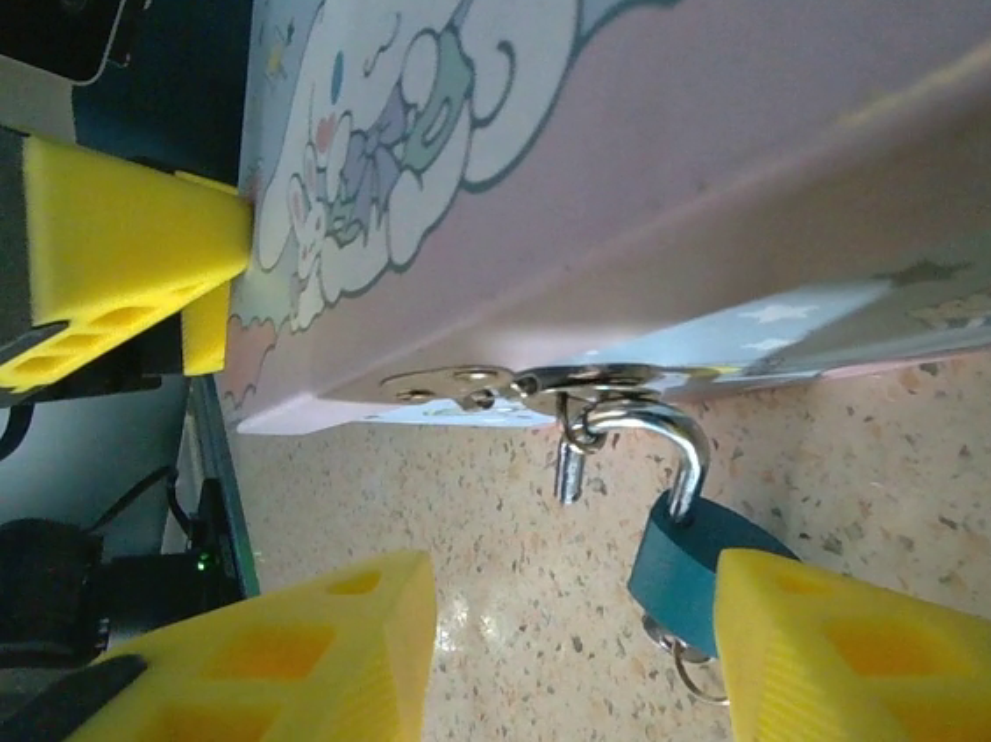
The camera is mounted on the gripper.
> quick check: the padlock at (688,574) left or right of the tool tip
Right
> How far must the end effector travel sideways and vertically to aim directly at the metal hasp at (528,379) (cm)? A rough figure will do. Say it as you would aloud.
One centimetre to the left, three centimetres up
